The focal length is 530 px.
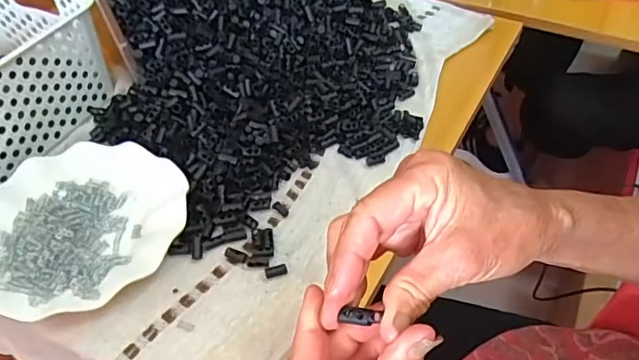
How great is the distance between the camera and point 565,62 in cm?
100.5

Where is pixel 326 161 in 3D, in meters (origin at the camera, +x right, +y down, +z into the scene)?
(0.008, -0.018, 0.529)

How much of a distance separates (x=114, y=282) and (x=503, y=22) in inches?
21.91

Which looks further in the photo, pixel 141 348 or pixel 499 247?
pixel 141 348

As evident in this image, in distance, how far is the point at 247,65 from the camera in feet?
1.914

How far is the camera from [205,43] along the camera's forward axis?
0.578 meters

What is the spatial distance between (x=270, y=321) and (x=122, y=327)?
0.376 feet

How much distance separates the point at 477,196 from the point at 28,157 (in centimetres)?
44.9

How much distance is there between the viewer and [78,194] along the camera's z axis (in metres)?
0.504

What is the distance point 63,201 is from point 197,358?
204 millimetres

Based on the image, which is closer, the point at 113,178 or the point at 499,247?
the point at 499,247

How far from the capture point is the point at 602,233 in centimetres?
31.0

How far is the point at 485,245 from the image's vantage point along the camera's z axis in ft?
0.864

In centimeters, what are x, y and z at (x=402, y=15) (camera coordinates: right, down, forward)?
(10.8, -21.2, 69.2)

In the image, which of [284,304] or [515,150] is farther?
[515,150]

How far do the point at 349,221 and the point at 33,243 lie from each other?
1.057 ft

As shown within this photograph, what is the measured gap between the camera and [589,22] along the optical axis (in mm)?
746

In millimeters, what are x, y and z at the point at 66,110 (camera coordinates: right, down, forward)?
(-253, -69, 562)

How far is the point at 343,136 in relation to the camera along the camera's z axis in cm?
54.2

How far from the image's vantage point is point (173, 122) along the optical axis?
1.768 ft

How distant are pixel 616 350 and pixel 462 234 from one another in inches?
10.61

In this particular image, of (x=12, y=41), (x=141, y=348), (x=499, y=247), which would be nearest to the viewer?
(x=499, y=247)

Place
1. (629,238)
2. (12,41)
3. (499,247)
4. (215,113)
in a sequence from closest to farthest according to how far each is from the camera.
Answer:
(499,247)
(629,238)
(215,113)
(12,41)
